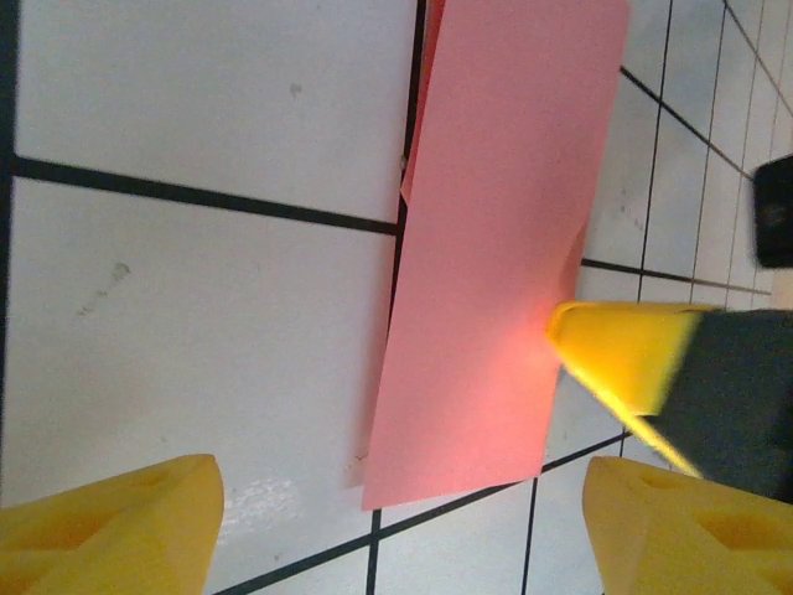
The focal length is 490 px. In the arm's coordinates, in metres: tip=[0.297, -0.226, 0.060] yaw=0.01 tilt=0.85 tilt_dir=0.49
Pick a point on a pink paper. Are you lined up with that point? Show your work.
Pink paper: at (522, 89)
Spot straight below the gripper: (267, 416)
Error right in the image ≈ 0.106 m
Error up in the image ≈ 0.103 m
Image right, in the arm's axes = (cos(yaw), sin(yaw)) = (cos(0.01), sin(0.01)) = (1.000, 0.010)
Image up, in the arm's axes = (-sin(yaw), cos(yaw)) = (-0.010, 1.000)
Move = error right * image right + error up * image up = 0.106 * (1.000, 0.010) + 0.103 * (-0.010, 1.000) = (0.105, 0.104) m
Target = tip + move = (0.297, -0.226) + (0.105, 0.104) = (0.402, -0.122) m
Distance to move = sqrt(0.105^2 + 0.104^2) = 0.148 m
Lined up (within 0.02 m)? 0.148 >= 0.02, so no
